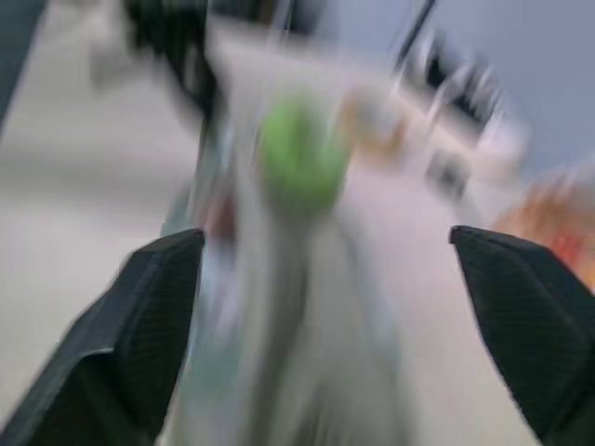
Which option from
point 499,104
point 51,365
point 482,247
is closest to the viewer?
point 51,365

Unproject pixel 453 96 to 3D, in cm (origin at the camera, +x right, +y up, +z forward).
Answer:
(26.2, 20.8, 59.9)

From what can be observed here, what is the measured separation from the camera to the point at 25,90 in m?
0.389

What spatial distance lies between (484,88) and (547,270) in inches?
24.63

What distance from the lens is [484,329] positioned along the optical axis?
88 millimetres

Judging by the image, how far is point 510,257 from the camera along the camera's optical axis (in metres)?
0.076

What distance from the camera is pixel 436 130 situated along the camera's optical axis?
622mm

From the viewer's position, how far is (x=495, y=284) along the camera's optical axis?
0.267 ft

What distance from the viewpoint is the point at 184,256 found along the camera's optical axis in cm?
8.5

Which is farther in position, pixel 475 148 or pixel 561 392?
pixel 475 148

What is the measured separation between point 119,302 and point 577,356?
7.8 centimetres

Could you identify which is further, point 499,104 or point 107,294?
point 499,104

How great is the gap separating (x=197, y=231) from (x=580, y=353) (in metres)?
0.085

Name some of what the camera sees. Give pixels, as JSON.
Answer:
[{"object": "keychain", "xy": [299, 158]}]

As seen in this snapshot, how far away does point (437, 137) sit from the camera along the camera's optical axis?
610mm

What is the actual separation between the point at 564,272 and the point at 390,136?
1.460ft

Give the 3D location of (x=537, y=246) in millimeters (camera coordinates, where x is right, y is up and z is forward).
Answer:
(53, -5, 78)

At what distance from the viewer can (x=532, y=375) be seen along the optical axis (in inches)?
2.77
